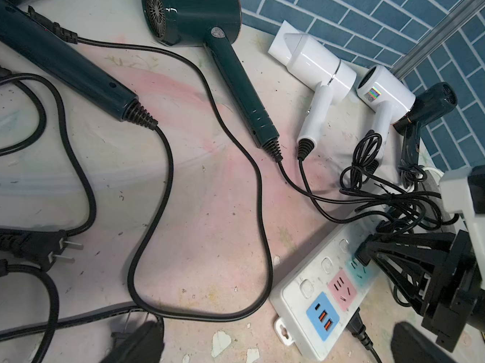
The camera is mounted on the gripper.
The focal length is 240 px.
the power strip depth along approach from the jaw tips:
12.1 centimetres
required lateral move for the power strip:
Right
